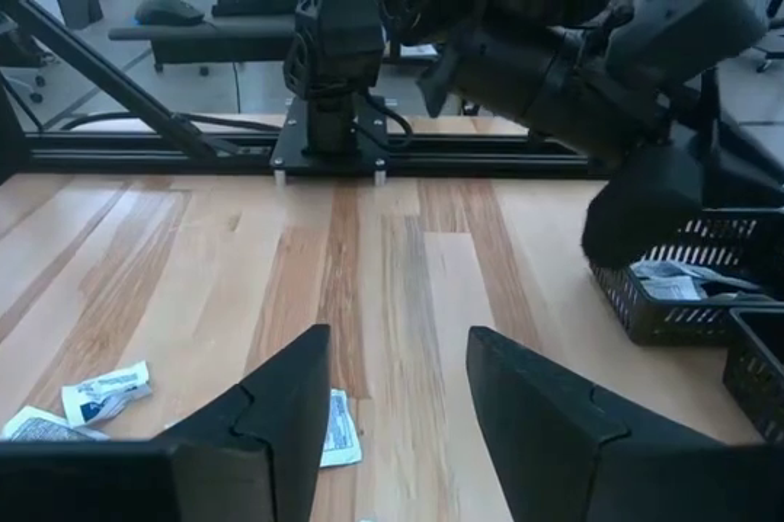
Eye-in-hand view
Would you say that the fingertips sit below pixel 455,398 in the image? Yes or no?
no
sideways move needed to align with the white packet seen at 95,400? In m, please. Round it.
left: 0.17m
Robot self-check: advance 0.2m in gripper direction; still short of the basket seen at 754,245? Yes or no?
yes
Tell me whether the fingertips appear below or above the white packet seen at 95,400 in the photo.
above
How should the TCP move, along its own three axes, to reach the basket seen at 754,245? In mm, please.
right: 314mm / down: 63mm / forward: 265mm
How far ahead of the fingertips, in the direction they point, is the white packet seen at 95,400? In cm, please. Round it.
approx. 14cm
